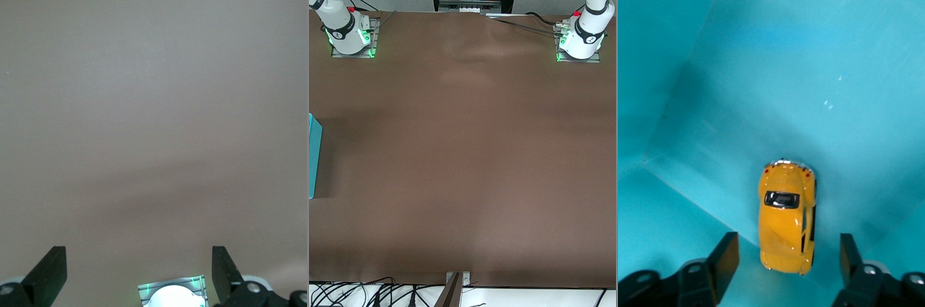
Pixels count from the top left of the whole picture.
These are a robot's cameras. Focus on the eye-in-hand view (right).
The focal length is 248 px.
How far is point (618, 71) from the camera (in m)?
0.150
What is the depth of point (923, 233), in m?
0.189
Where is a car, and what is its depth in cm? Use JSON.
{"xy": [787, 218], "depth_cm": 19.4}
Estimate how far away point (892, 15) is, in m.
0.169
